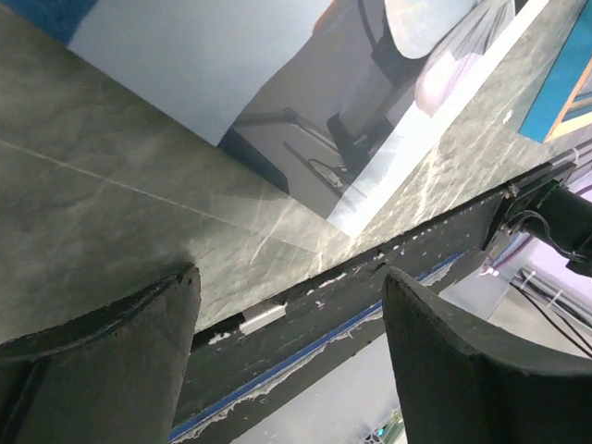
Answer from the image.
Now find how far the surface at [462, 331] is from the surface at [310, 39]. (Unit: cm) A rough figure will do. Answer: About 8 cm.
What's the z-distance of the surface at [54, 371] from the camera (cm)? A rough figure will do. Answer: 6 cm or so.
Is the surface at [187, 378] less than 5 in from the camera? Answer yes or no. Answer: No.
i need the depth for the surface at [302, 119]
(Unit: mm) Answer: 126 mm from the camera.
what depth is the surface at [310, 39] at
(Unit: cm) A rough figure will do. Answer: I'd say 11 cm.
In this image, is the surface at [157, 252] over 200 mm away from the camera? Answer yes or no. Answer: No.
